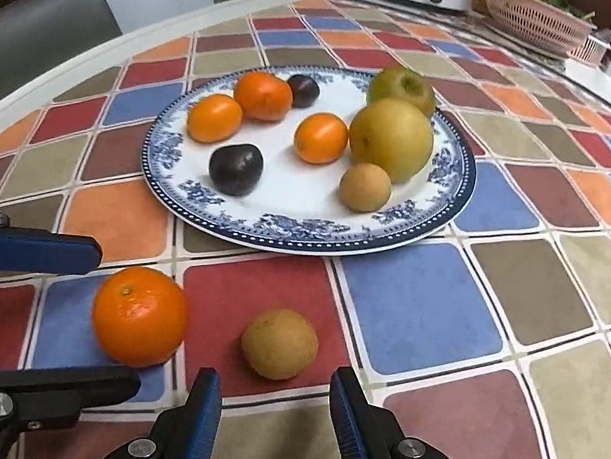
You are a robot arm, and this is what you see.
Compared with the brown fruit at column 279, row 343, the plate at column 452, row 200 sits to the right in the photo.
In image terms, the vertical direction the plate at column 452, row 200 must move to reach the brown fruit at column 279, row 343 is down.
